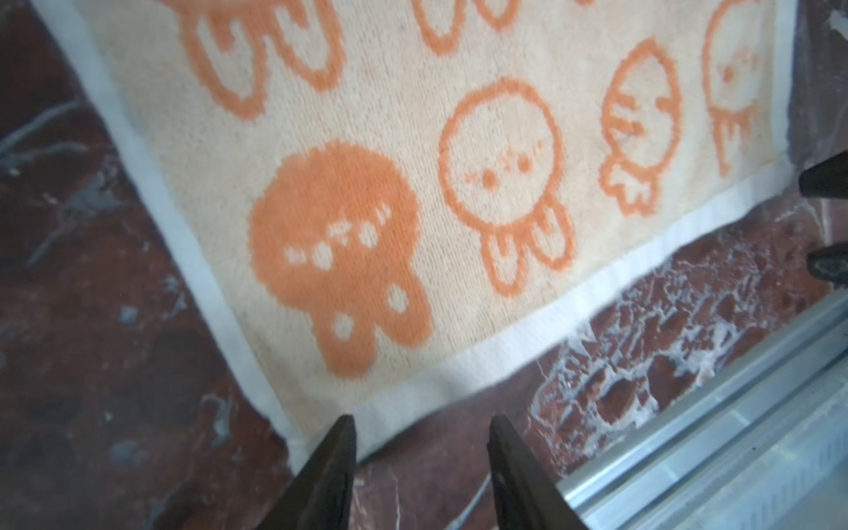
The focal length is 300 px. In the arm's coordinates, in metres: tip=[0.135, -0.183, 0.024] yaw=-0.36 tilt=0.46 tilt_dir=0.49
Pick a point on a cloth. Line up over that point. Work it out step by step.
Cloth: pixel (413, 175)
Spot straight below the gripper: (404, 403)
Error right in the image ≈ 0.003 m
Error up in the image ≈ 0.078 m
Image right, in the arm's axes = (cos(yaw), sin(yaw)) = (cos(-0.36), sin(-0.36)) = (0.936, -0.352)
Image up, in the arm's axes = (-sin(yaw), cos(yaw)) = (0.352, 0.936)
Move = error right · image right + error up · image up = 0.003 · (0.936, -0.352) + 0.078 · (0.352, 0.936) = (0.030, 0.072) m
Target = tip + move = (0.135, -0.183) + (0.030, 0.072) = (0.165, -0.111) m
Length of the move = √(0.030² + 0.072²) = 0.078 m
Lined up before the move (within 0.02 m)? 0.078 ≥ 0.02, so no
